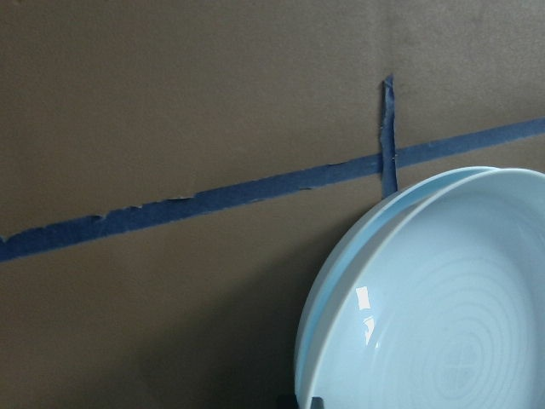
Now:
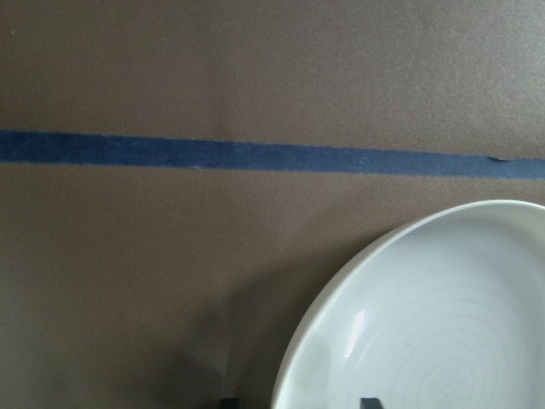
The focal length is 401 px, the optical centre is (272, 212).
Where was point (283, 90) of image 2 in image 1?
out of view
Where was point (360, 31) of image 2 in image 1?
out of view
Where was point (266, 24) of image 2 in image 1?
out of view
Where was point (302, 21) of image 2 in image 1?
out of view
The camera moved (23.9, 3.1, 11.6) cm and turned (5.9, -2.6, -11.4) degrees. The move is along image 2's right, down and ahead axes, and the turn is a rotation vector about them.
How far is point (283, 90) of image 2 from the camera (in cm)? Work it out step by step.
In image 1: out of view, so can't triangulate
Depth by eye ≈ 14.5 cm
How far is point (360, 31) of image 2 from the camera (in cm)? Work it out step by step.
In image 1: out of view, so can't triangulate
Depth by eye ≈ 15.1 cm
